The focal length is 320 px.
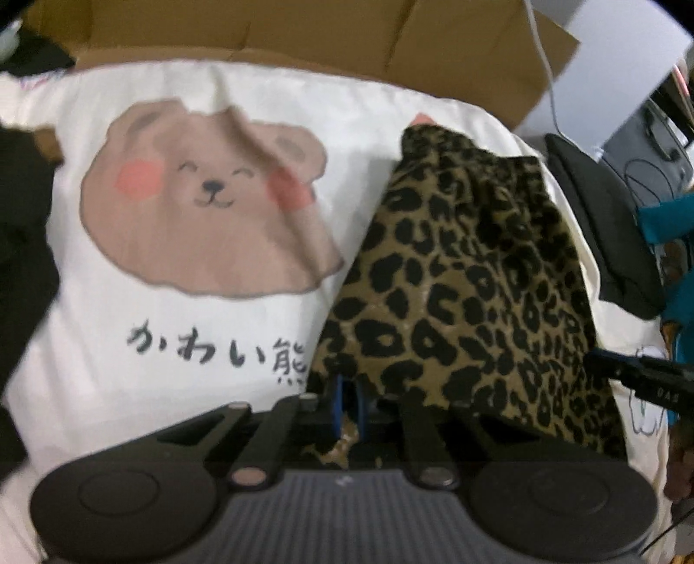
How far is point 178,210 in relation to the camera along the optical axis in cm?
16.0

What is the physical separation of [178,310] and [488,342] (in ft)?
0.575

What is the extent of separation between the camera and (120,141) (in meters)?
0.159

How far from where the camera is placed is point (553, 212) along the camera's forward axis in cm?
21.6

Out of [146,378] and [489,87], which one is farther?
[489,87]

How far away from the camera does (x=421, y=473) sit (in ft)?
0.197

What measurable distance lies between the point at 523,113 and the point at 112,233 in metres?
0.546

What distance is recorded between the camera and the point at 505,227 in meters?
0.198

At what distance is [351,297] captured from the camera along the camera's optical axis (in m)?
0.159

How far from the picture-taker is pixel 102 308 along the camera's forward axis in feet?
0.412

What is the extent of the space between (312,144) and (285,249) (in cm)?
9.6

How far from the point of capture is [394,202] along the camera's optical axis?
0.172 meters

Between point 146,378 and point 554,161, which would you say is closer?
point 146,378

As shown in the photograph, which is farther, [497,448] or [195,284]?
[195,284]

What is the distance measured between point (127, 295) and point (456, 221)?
198 millimetres

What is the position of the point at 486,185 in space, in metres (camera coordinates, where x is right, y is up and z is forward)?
(0.097, 0.085, 0.196)

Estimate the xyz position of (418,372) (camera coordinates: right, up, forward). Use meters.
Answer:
(0.036, -0.034, 0.156)

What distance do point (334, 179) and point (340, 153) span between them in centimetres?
3.2

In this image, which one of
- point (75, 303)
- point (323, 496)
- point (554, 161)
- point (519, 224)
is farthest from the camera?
point (554, 161)

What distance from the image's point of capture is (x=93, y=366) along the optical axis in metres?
0.115

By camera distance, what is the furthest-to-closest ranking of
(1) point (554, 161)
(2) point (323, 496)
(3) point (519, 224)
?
(1) point (554, 161) → (3) point (519, 224) → (2) point (323, 496)

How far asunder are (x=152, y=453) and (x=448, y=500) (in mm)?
69

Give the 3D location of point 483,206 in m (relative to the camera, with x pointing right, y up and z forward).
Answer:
(0.095, 0.069, 0.199)
